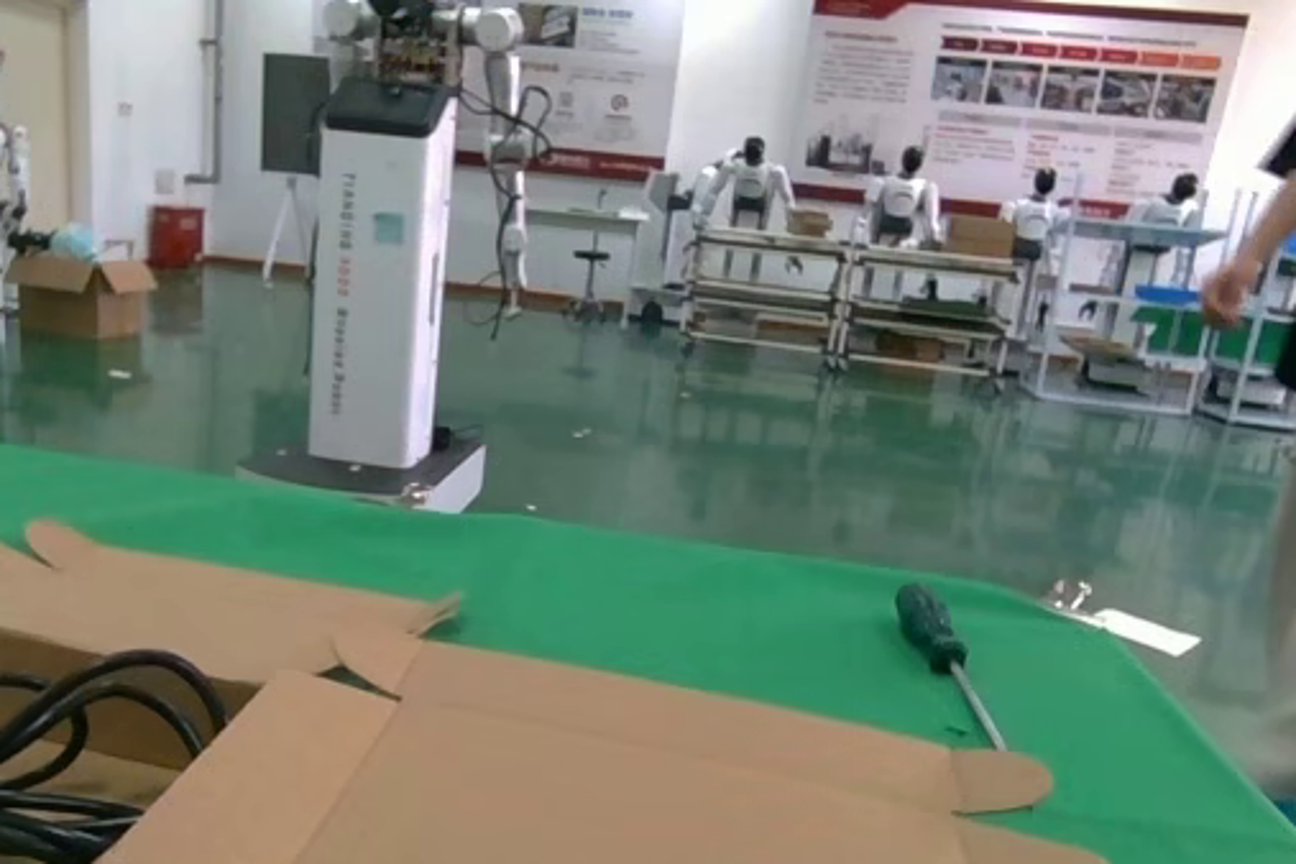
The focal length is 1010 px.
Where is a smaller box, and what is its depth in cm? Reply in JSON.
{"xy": [970, 236], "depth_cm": 591.2}
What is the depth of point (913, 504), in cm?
376.0
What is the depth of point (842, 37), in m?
6.08
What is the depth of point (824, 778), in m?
0.41
